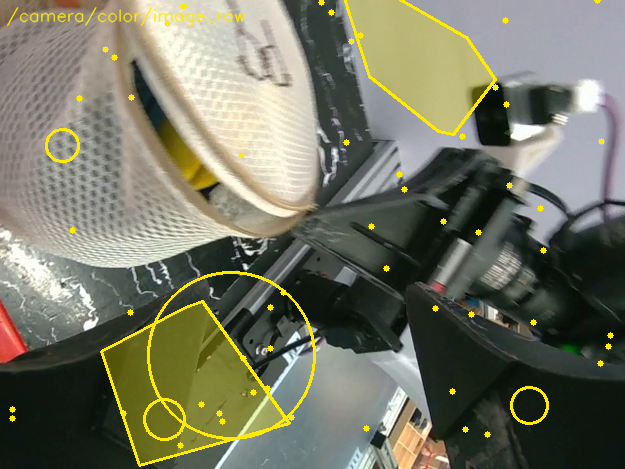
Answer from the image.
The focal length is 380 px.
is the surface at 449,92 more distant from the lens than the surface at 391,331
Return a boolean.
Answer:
true
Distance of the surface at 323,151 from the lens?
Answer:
It's about 19.4 in away.
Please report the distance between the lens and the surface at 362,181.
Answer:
Around 23.0 in.
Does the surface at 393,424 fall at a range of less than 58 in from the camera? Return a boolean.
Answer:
true
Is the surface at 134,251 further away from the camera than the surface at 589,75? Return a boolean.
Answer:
false
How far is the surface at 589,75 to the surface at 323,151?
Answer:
I'd say 12.5 in.
